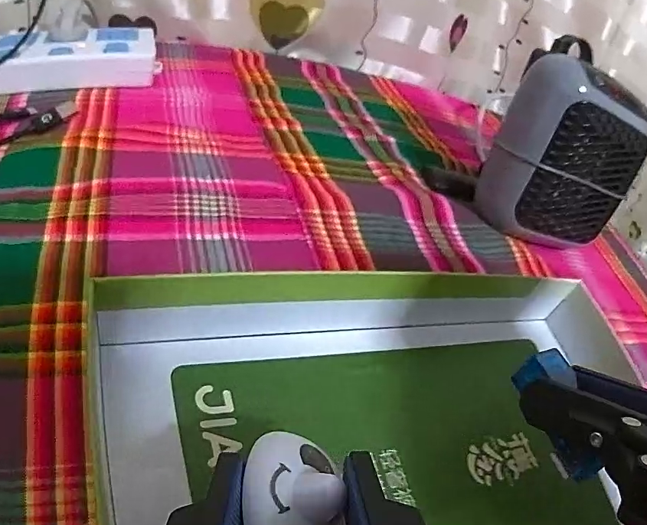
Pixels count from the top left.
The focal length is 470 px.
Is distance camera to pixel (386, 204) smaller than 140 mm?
no
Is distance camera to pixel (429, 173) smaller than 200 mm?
no
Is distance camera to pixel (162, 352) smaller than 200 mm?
yes
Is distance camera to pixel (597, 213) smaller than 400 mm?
yes
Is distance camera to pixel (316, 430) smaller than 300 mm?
yes
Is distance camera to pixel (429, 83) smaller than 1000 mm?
yes
